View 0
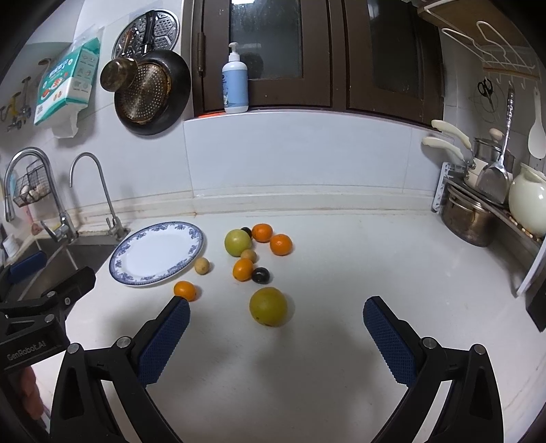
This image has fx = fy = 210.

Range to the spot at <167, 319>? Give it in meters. around 0.080 m
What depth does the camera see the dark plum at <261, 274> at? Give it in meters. around 0.312 m
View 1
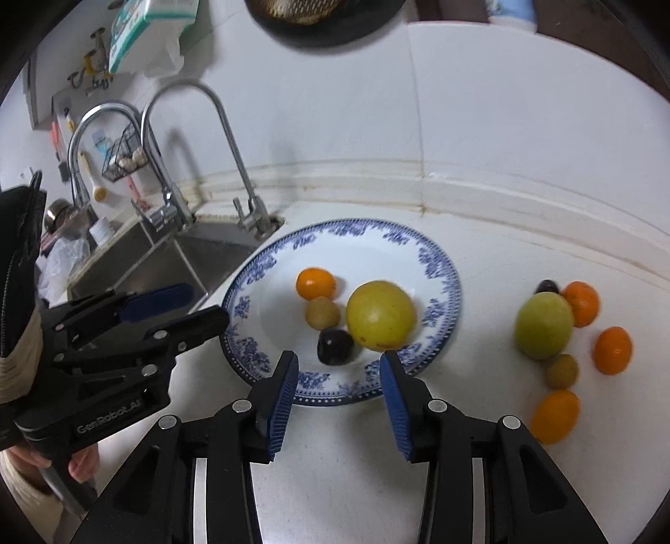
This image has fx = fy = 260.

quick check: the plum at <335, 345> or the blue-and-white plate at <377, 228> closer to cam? the plum
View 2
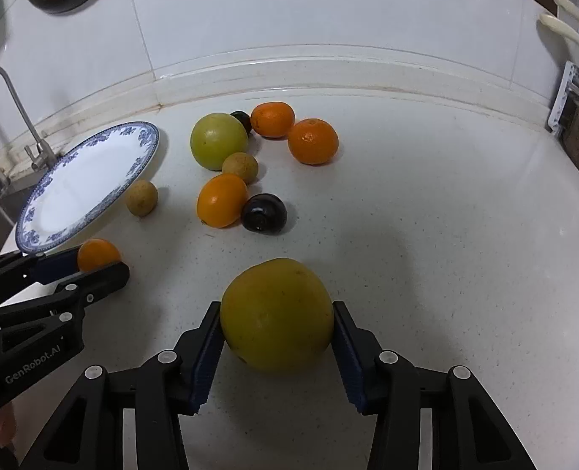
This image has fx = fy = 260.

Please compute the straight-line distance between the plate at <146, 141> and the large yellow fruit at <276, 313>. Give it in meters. around 0.254 m
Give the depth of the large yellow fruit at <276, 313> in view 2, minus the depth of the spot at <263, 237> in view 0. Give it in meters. -0.318 m
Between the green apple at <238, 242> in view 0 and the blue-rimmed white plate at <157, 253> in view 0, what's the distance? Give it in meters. around 0.183 m
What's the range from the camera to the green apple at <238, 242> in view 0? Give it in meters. around 0.368 m
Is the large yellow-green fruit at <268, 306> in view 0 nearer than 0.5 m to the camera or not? yes
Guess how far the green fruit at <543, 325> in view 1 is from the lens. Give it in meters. around 0.132 m
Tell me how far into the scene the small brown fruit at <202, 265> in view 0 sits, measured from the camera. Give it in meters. around 0.332 m
